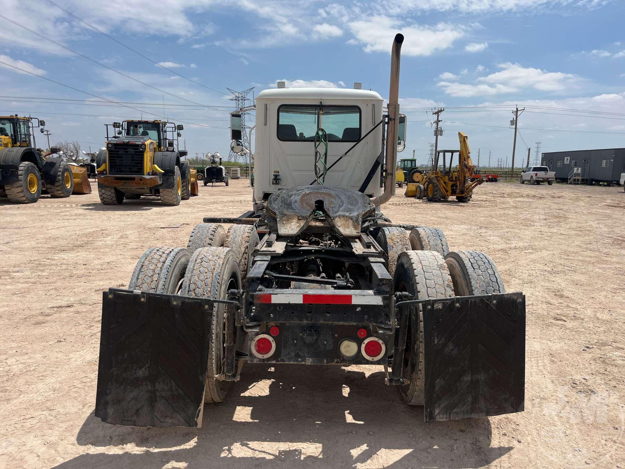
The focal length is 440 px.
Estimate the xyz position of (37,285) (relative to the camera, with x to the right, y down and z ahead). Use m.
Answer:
(-3.91, 0.72, 6.19)

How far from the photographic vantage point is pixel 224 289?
10.1 feet

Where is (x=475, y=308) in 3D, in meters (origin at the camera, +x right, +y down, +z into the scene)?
(0.98, 0.44, 2.60)

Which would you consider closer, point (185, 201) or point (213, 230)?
point (213, 230)

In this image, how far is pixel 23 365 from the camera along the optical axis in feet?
12.4

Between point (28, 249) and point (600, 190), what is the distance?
34.2 m

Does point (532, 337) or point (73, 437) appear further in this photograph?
point (532, 337)

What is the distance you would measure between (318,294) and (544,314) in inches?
156

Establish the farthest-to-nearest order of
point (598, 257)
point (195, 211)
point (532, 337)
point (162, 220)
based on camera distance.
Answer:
point (195, 211) > point (162, 220) > point (598, 257) > point (532, 337)

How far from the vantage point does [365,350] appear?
272 centimetres

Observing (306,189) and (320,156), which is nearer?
(306,189)

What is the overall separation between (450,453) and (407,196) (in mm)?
22777

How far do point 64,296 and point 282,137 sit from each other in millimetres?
3524

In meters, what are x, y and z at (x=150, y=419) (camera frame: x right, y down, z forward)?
(-0.96, 1.10, 2.59)

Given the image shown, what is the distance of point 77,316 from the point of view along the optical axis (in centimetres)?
495

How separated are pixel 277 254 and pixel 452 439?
1799 millimetres

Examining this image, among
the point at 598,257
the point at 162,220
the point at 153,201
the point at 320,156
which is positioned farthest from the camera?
the point at 153,201

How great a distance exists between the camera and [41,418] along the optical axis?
301cm

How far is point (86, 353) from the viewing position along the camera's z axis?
402 centimetres

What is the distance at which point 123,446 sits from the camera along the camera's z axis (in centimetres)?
274

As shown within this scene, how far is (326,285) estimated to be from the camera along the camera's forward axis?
327 centimetres

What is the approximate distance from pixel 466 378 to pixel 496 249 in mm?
7570

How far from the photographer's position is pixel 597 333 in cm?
474
